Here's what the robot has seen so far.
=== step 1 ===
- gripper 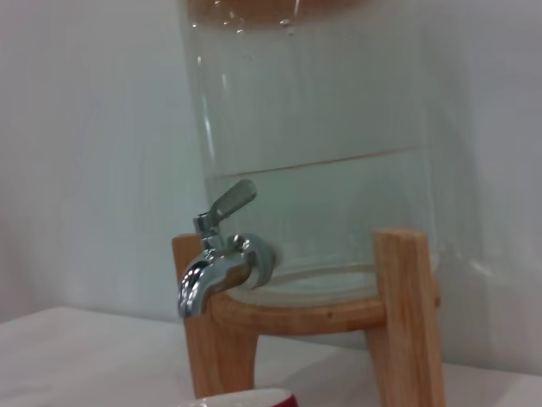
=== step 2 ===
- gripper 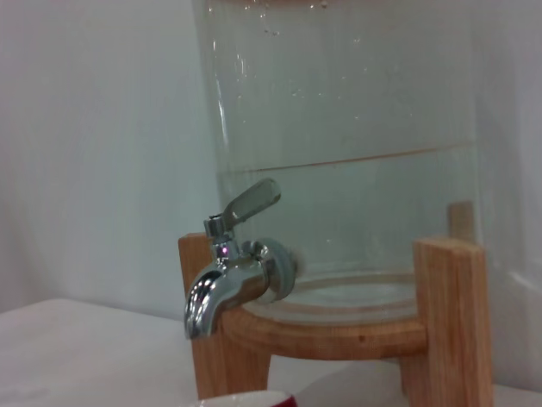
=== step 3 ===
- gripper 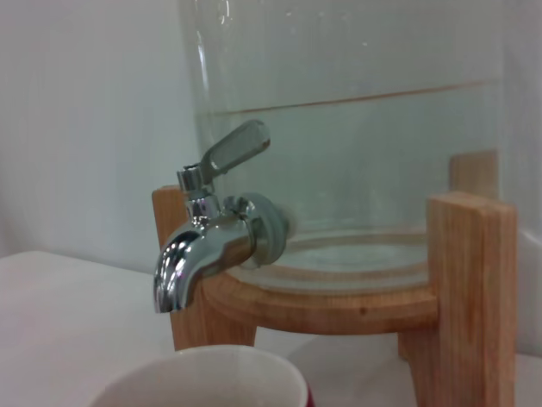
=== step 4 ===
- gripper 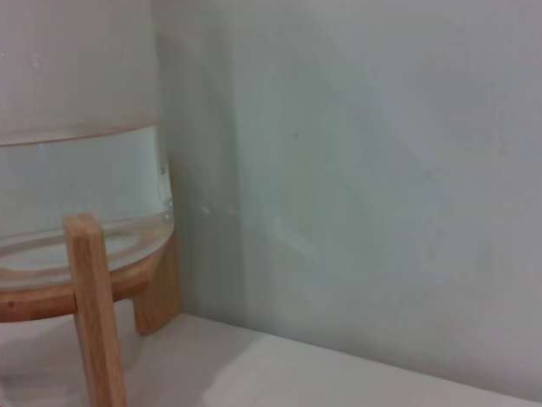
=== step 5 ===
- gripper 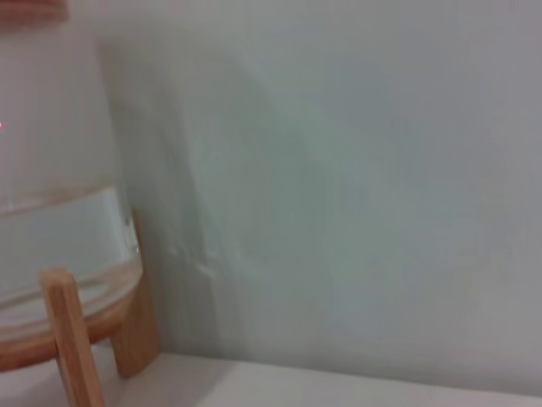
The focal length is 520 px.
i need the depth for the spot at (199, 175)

Maybe 43 centimetres.

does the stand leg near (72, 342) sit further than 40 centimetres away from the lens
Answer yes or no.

no

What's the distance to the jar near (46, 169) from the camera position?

Approximately 32 centimetres.

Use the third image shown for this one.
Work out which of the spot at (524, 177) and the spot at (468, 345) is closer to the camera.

The spot at (468, 345) is in front.

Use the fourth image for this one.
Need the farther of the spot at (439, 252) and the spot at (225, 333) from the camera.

The spot at (225, 333) is the farther one.

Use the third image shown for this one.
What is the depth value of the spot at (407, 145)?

Close to 22 centimetres.

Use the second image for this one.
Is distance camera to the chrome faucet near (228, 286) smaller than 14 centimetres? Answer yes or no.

no

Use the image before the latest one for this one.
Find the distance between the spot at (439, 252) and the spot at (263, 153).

That's roughly 14 centimetres.

